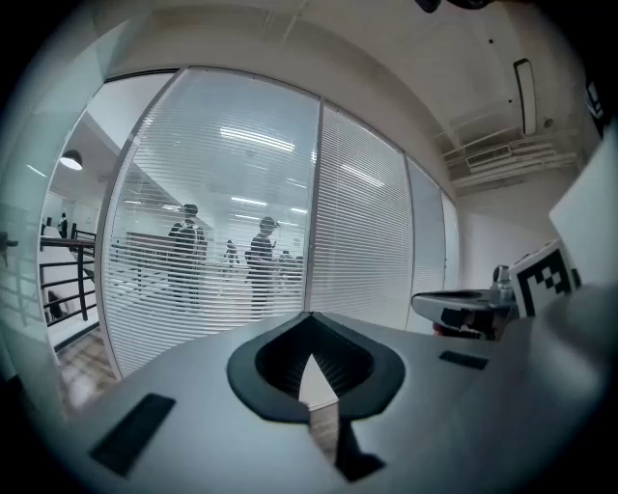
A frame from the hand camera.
> What's the depth to the spot at pixel (x=406, y=318)? No need to be exact.
Approx. 113cm.
> How far does the spot at pixel (x=376, y=229) lie from the point of view of this shot? No need to be exact.
Approx. 98cm.
> How far from the camera would you say the spot at pixel (x=238, y=298) is? No need to be exact.
Approx. 60cm.
> From the camera, how far is the spot at pixel (x=343, y=228)? No need to be exact.
Approx. 86cm.
